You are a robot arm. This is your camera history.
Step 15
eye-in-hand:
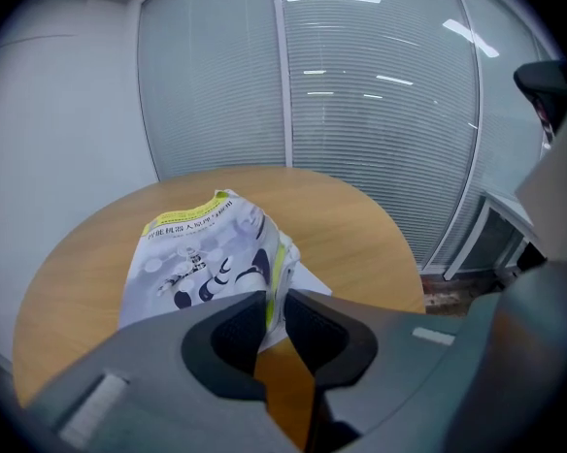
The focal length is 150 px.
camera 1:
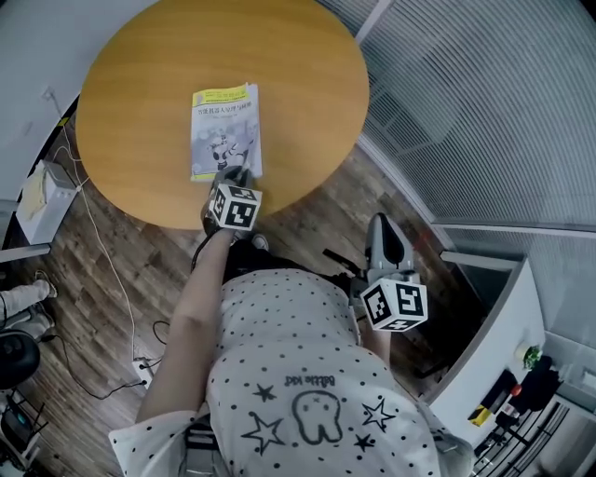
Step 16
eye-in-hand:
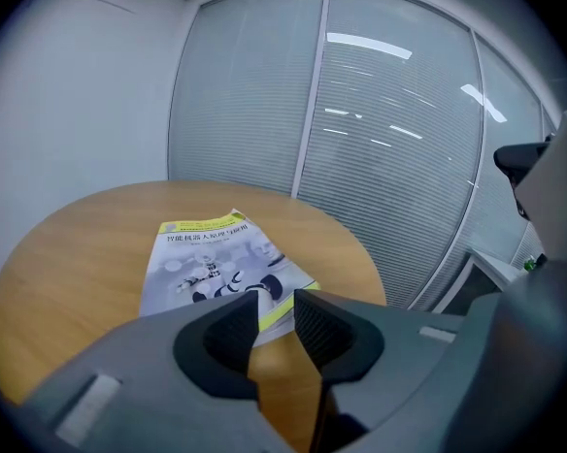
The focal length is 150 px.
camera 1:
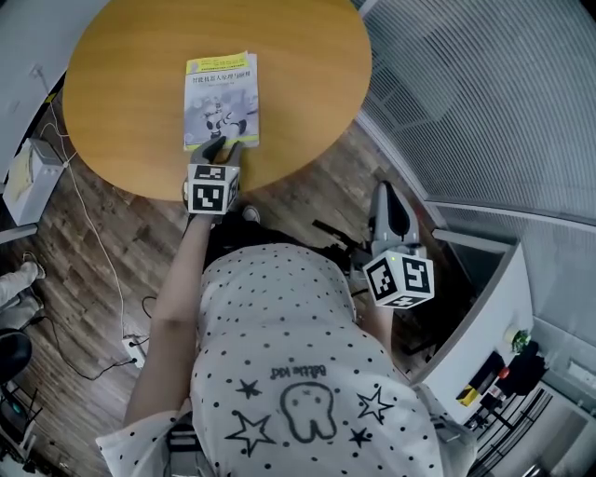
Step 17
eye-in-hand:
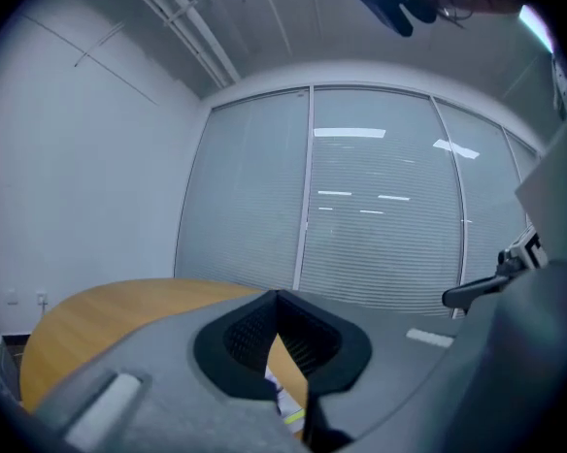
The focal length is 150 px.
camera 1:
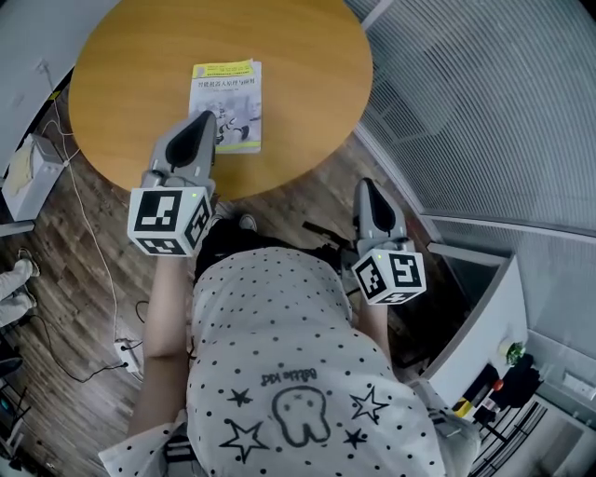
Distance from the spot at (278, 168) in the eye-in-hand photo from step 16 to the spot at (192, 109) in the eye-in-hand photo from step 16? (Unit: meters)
Around 0.799 m

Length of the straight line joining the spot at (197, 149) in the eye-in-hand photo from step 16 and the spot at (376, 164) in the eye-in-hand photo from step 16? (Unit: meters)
Around 1.137 m

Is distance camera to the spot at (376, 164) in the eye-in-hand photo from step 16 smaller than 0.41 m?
No

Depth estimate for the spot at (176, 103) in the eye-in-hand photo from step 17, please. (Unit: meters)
Around 1.068 m

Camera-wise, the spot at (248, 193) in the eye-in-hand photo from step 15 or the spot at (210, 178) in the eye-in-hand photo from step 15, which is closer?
The spot at (248, 193) in the eye-in-hand photo from step 15

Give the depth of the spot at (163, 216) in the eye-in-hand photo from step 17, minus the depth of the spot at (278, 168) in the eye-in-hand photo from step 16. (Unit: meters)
0.304 m

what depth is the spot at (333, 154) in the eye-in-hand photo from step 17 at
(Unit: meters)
Around 0.900 m

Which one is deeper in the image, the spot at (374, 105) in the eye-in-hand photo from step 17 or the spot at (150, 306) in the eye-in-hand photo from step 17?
The spot at (374, 105) in the eye-in-hand photo from step 17

